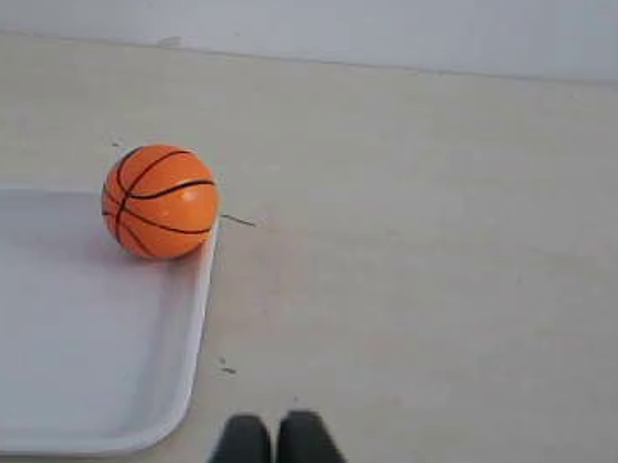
Operator: how far away is the orange ball near x=160, y=202 from the camera in this shot
Report lengths in centimetres.
Robot: 41.2 centimetres.
Operator: The orange ball near x=160, y=202 from pixel x=556, y=97, distance (centimetres)?
Robot: 34.3 centimetres.
Operator: Let me know whether pixel x=517, y=326 is farther from the camera than 30 centimetres.
Robot: Yes.
Operator: closer to camera: pixel x=524, y=167 or pixel x=617, y=438?
Robot: Pixel x=617, y=438.
Operator: For my depth test, please say which of pixel x=436, y=31 and pixel x=303, y=303 is the farther object.
Robot: Pixel x=436, y=31.
Operator: Pixel x=556, y=97 is less than 31 centimetres from camera, true?
Robot: No.
Operator: So how far away from us is pixel x=541, y=277 in this picture (centimetres)?
Robot: 44.7 centimetres.
